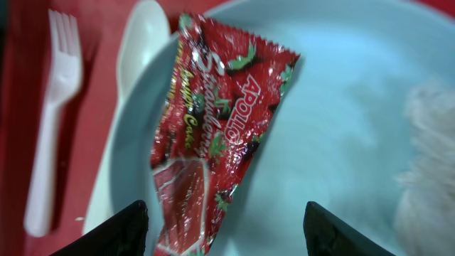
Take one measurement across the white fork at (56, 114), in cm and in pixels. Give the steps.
True size ≈ 16.1 cm
Opposite edges: (42, 236), (68, 16)
Size in the image = sqrt((68 - 42)^2 + (236 - 16)^2) = 222 px
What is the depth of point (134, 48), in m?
0.130
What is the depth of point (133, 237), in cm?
8.1
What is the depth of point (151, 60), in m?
0.119
